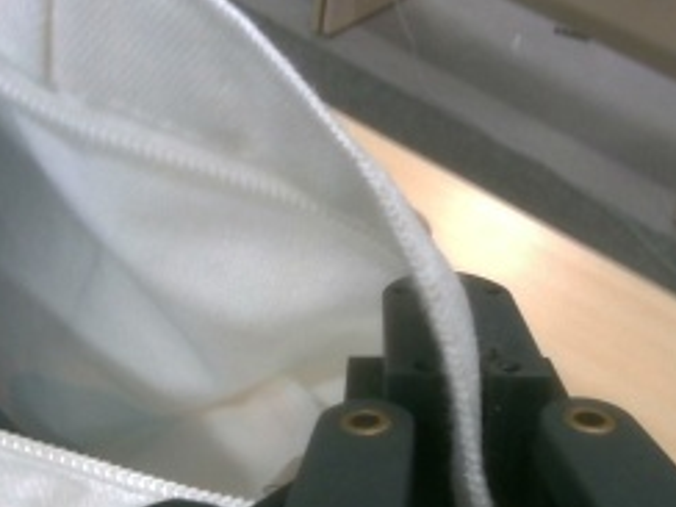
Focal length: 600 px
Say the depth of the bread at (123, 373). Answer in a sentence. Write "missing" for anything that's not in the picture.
missing
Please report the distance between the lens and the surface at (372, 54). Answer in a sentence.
The picture puts the surface at (372, 54) at a depth of 1.98 m.
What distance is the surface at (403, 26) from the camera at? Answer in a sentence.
The camera is separated from the surface at (403, 26) by 2.15 m.
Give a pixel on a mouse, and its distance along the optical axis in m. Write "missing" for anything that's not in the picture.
missing
